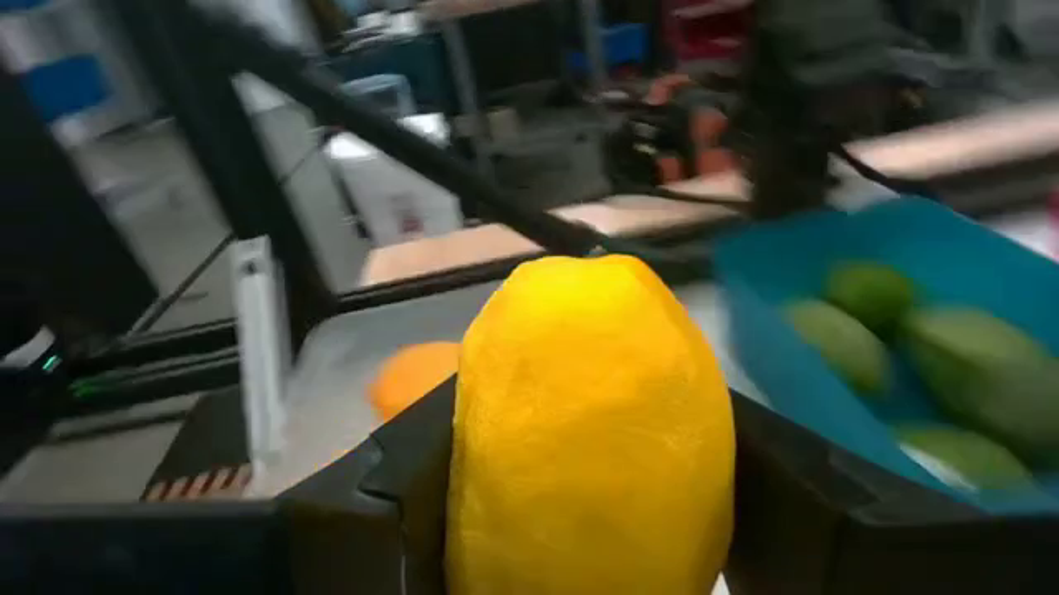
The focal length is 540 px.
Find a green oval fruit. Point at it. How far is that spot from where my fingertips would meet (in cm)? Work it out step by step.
Where the fingertips would meet: pixel (585, 391), depth ≈ 10.9 cm
Green oval fruit: pixel (851, 347), depth ≈ 24.6 cm
Ahead = object depth - fingertip depth = 24.6 - 10.9 = 13.7 cm
Right of the fingertips ≈ 13.6 cm
Down from the fingertips ≈ 0.4 cm
Total distance = sqrt(ahead^2 + right^2 + down^2) = sqrt(13.7^2 + 13.6^2 + 0.4^2) = 19.3 cm
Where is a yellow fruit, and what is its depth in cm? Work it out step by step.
Pixel: (593, 470)
Edges: (454, 425), (732, 425)
Span in pixels = 732 - 454 = 278 px
Real span ≈ 4.1 cm
Distance from the camera = focal length * real span / span in pixels = 540 * 4.1 / 278 = 8.0 cm
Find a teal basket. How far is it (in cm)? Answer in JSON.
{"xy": [968, 266], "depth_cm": 27.0}
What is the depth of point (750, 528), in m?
0.078
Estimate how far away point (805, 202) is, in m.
0.361
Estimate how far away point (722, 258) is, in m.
0.301
